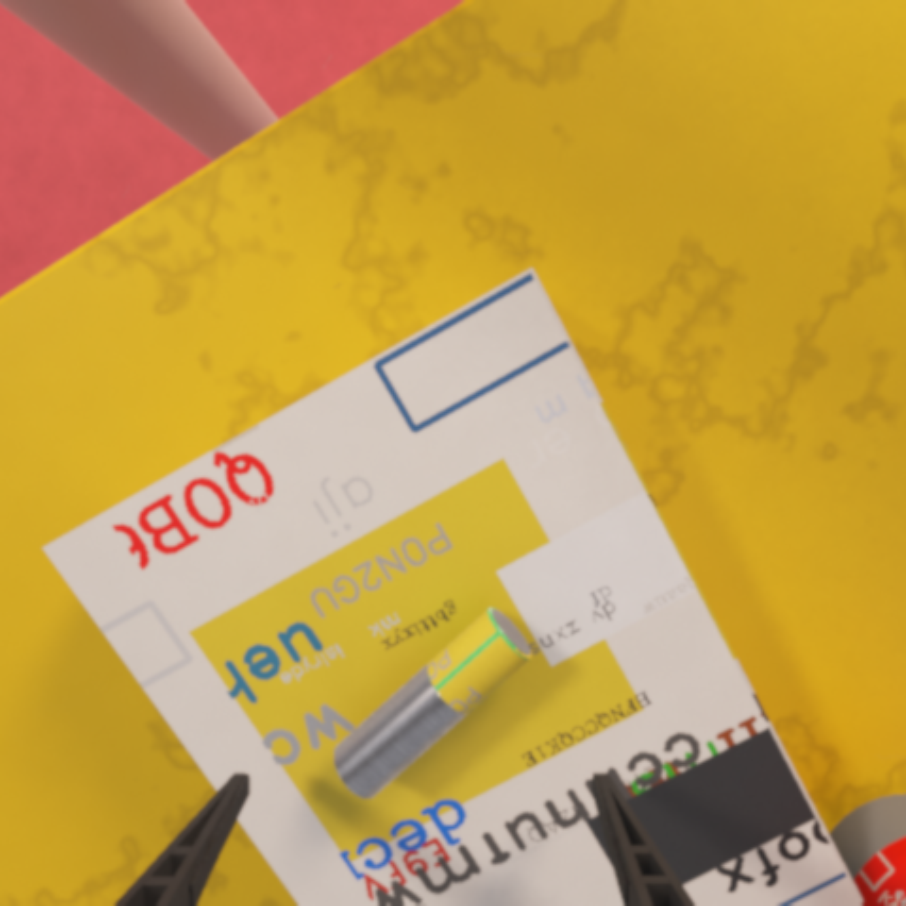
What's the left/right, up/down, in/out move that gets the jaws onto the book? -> left by 0.8 centimeters / up by 4.5 centimeters / forward by 1.2 centimeters
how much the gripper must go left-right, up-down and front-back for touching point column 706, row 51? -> right by 7.1 centimeters / up by 17.0 centimeters / forward by 4.3 centimeters
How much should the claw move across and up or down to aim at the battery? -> right by 0.3 centimeters / up by 2.0 centimeters
